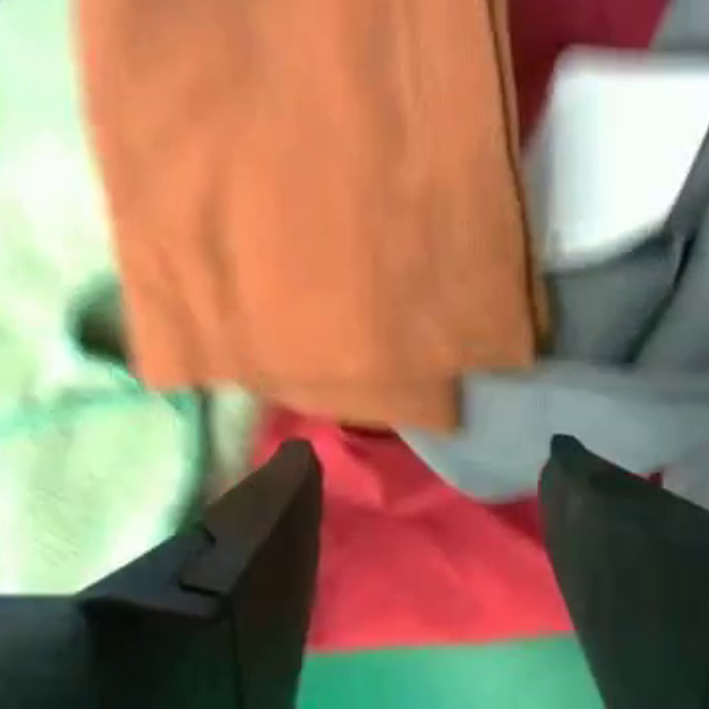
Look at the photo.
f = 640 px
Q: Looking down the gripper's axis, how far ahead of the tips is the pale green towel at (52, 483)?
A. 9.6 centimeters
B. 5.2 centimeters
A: A
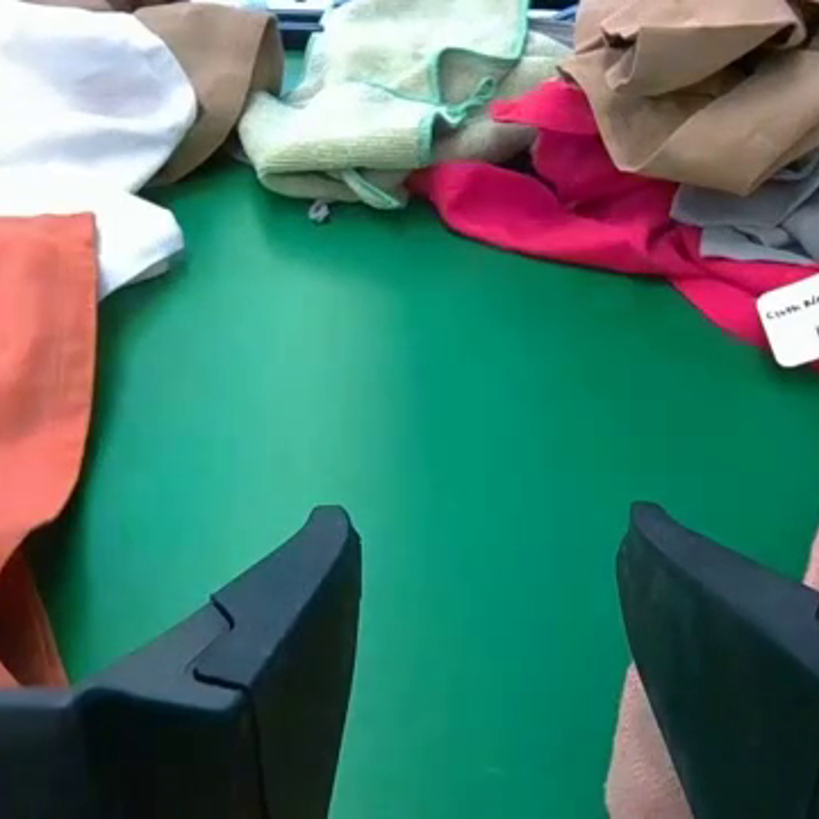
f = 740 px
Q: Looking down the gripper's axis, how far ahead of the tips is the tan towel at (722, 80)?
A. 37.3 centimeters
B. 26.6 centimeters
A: B
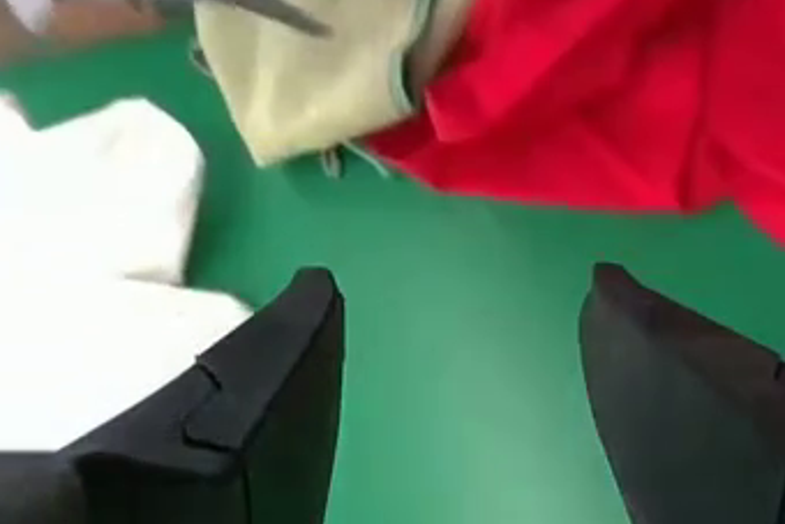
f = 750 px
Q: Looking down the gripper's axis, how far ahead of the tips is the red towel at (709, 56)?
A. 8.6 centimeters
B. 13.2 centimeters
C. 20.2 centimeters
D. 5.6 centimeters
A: C
